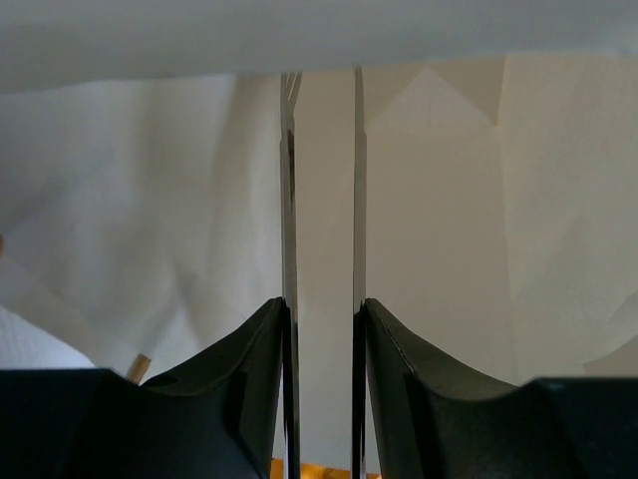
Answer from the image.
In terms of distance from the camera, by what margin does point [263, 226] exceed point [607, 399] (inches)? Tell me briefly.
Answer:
9.2 inches more distance.
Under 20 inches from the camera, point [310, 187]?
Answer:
Yep.
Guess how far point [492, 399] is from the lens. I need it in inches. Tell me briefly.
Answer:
Roughly 1.6 inches from the viewpoint.
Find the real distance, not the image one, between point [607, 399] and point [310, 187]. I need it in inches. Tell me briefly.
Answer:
About 9.8 inches.
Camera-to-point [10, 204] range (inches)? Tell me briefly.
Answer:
About 5.7 inches.
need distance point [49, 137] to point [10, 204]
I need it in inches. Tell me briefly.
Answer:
Approximately 1.1 inches.
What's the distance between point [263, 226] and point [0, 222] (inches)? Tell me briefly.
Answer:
Approximately 5.8 inches.
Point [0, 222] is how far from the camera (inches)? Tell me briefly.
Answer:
Estimated at 5.6 inches.
